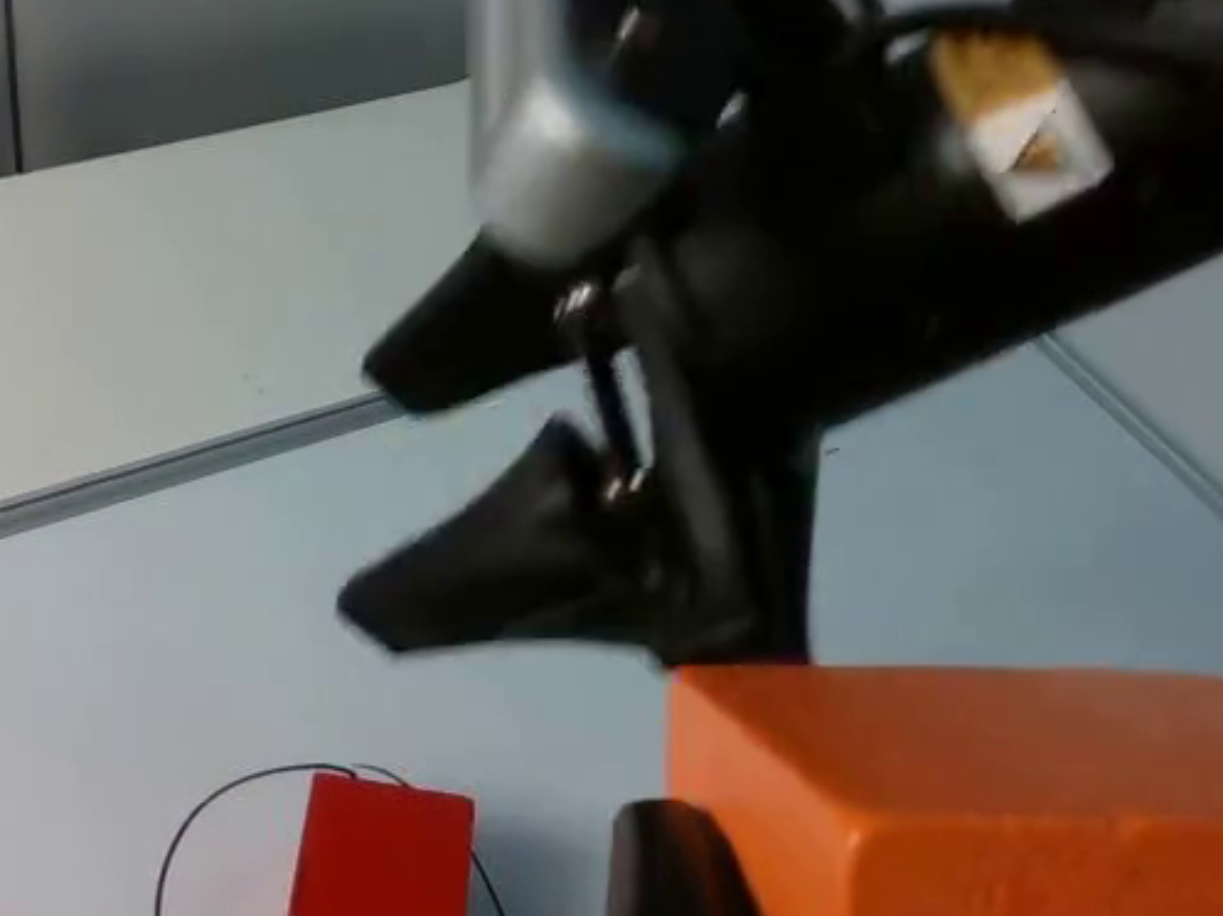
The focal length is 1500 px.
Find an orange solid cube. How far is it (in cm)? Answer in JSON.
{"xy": [987, 853], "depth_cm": 8.9}
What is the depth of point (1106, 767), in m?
0.101
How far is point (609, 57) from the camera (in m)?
0.218
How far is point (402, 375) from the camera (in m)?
0.360
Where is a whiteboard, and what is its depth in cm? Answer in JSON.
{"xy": [18, 705], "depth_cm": 50.8}
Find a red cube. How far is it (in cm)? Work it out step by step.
Pixel: (380, 892)
Opposite edges: (293, 883), (465, 912)
Apparent span = sqrt((465 - 293)^2 + (912 - 883)^2) = 174 px
Actual span ≈ 4.9 cm
Distance = focal length * actual span / apparent span = 1500 * 4.9 / 174 = 42.2 cm
